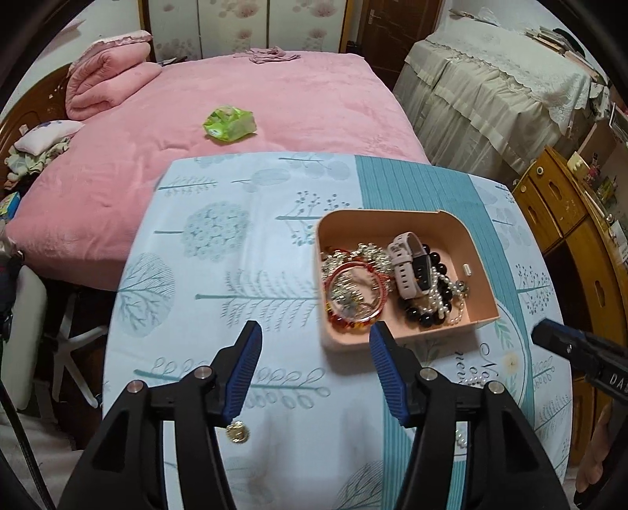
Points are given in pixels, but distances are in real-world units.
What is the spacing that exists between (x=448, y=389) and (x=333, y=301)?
0.520ft

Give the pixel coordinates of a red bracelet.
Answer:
[355,298]

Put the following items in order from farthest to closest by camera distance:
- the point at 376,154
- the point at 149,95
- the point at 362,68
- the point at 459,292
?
1. the point at 362,68
2. the point at 149,95
3. the point at 376,154
4. the point at 459,292

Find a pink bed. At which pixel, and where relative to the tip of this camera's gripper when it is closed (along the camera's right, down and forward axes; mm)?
[254, 98], offset (-212, -652, 581)

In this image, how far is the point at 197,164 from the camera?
325 mm

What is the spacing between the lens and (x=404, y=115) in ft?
2.460

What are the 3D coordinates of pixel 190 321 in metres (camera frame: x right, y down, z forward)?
(-0.121, 0.054, 0.212)

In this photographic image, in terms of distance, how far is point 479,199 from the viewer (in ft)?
1.112

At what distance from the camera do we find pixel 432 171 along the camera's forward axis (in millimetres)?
357

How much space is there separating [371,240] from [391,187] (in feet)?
0.376

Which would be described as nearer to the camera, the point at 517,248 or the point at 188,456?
the point at 188,456

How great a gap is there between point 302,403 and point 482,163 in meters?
1.201

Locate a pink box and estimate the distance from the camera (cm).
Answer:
[393, 215], 24.0 cm

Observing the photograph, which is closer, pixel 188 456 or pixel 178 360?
pixel 188 456

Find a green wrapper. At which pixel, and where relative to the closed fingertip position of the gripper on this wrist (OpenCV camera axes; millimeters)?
(230, 124), offset (-209, -397, 381)

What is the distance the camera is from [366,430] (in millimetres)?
176

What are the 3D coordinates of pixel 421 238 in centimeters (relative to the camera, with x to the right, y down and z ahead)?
(13.4, -3.5, 27.4)

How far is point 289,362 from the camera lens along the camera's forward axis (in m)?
0.203

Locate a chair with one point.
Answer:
(24, 333)

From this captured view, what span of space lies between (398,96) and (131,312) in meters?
2.428

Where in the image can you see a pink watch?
(410,263)

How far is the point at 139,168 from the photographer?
513mm

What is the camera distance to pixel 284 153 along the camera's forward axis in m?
0.342
